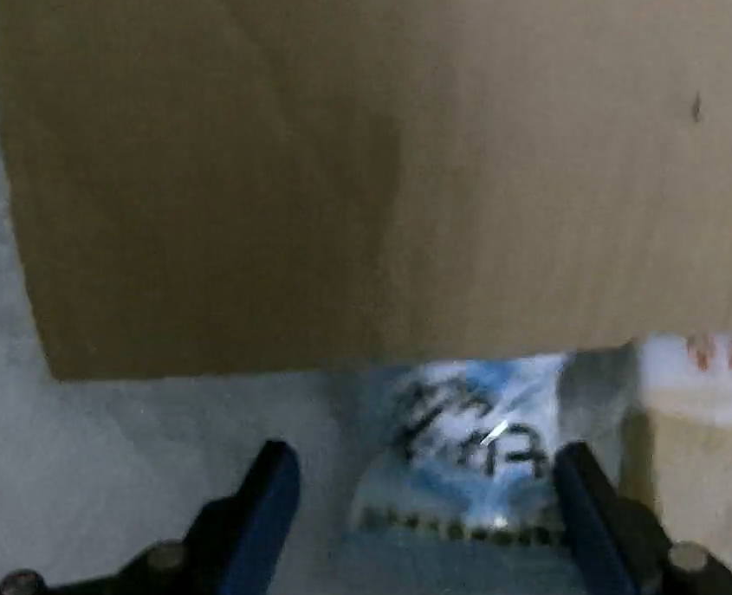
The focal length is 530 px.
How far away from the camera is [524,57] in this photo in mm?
81

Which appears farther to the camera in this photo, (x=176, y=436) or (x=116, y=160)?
(x=176, y=436)

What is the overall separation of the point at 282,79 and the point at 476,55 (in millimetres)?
31

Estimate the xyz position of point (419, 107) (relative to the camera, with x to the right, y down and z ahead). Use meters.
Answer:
(0.008, -0.031, 0.084)

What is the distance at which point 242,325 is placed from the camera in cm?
10.1

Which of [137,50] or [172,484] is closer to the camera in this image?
[137,50]

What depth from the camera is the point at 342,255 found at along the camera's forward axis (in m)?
0.096

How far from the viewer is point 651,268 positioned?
106 millimetres

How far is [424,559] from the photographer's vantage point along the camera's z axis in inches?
3.93

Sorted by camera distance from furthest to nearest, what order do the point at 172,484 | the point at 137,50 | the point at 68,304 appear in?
the point at 172,484 > the point at 68,304 > the point at 137,50

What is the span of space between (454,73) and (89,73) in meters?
0.060

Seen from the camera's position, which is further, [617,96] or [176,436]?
[176,436]

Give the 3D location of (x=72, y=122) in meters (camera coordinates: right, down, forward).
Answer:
(-0.050, -0.030, 0.076)

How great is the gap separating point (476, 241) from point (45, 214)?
81mm

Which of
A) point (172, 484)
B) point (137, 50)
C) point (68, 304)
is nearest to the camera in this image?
point (137, 50)

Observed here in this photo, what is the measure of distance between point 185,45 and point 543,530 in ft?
0.368

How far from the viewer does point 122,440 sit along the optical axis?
0.416 ft

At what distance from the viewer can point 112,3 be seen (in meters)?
0.067

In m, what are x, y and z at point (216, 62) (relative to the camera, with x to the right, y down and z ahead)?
(-0.024, -0.037, 0.076)

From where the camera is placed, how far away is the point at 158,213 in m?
0.088

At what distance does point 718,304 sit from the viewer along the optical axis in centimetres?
11.5

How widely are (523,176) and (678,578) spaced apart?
7.5 centimetres
